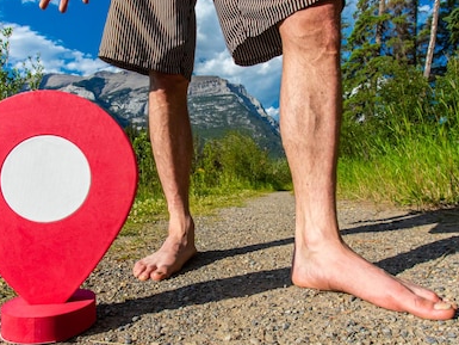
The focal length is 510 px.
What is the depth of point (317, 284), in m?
0.919
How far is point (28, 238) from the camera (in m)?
0.827
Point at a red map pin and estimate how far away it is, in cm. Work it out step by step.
Pixel: (44, 205)
Edges: (44, 91), (47, 342)
Apparent span = sqrt((47 - 44)^2 + (342 - 91)^2) = 251 px
Physical span ≈ 41.0 cm
Distance from the camera = focal length * physical span / apparent span = 510 * 41.0 / 251 = 83.3 cm
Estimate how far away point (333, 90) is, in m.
0.947
